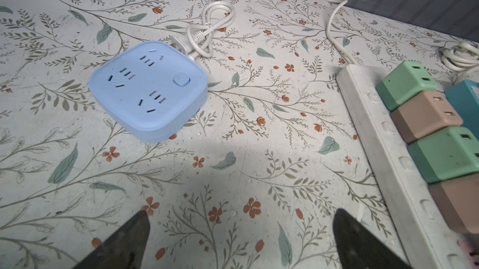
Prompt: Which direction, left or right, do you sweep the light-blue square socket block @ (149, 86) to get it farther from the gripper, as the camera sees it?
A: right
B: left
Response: B

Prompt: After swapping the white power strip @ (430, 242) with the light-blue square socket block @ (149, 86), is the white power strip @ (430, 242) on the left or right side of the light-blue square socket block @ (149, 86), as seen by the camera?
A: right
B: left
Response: B

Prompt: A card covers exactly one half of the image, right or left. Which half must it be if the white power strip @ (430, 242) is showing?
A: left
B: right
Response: A

